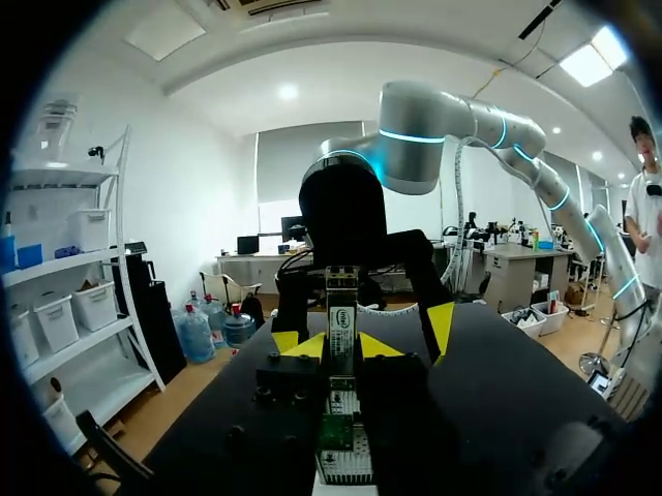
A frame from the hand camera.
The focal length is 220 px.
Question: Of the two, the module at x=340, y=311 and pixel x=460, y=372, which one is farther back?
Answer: Pixel x=460, y=372 is the more distant one.

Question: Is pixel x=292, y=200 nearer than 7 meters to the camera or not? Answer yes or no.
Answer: Yes.

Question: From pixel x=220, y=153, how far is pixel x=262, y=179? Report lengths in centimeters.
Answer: Best guess: 77.8 centimeters.

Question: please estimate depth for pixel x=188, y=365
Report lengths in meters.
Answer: Maybe 1.271 meters.

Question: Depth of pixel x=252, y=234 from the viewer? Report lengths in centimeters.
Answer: Depth: 312.9 centimeters.

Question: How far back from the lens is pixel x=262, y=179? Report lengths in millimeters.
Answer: I'd say 3012 millimeters.

